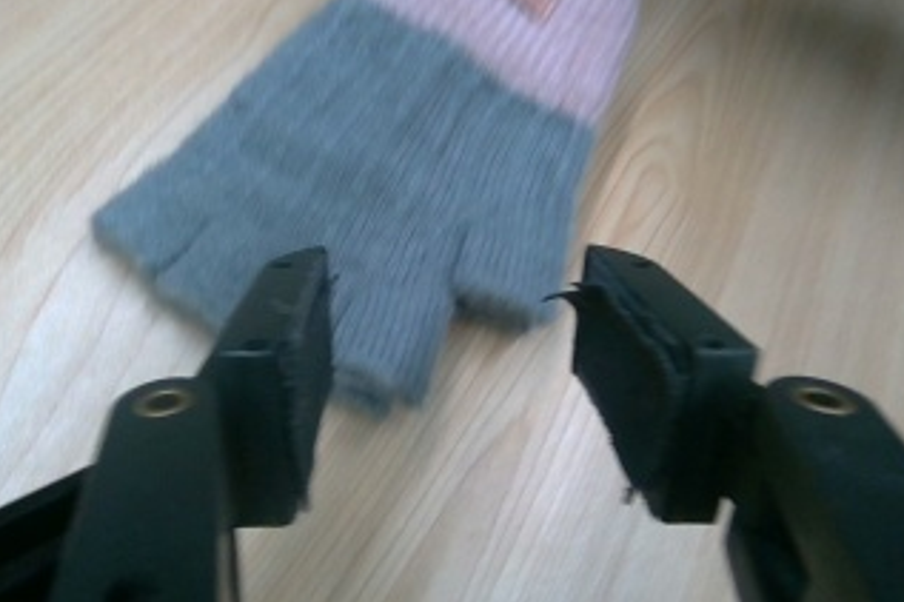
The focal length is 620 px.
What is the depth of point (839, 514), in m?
0.055
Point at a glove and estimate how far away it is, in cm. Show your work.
Location: (389, 149)
Opposite edges: (293, 33), (549, 313)
Apparent size = √((549 − 293)² + (313 − 33)²) = 379 px
Physical size ≈ 11.2 cm
Distance from the camera = focal length × physical size ÷ apparent size = 620 × 11.2 ÷ 379 = 18.3 cm
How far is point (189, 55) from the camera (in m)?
0.198
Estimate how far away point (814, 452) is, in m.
0.063
